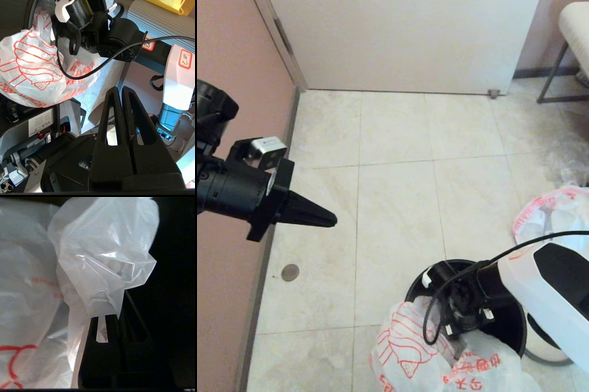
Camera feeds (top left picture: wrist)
Based on this photo, what's the distance between the point at [183, 32] and the point at [14, 143]? (Unit: cm) Reply in plain English.
They're about 74.8 cm apart.

Based on this photo, what's the distance between the point at [90, 97] and the point at [72, 104]? (Unit: cm) Reply in plain English.
They're about 61.8 cm apart.

Based on this photo, what's the distance between the point at [35, 181] and the point at [48, 178]? (Unit: cm) Reply in plain English.
They're about 2.9 cm apart.

Camera distance of the point at [0, 110]? (Unit: cm) Reply in plain English.
The depth is 54.3 cm.

Who's closer to the camera, the point at [48, 178] or the point at [183, 32]? Reply in plain English.
The point at [48, 178] is nearer the lens.

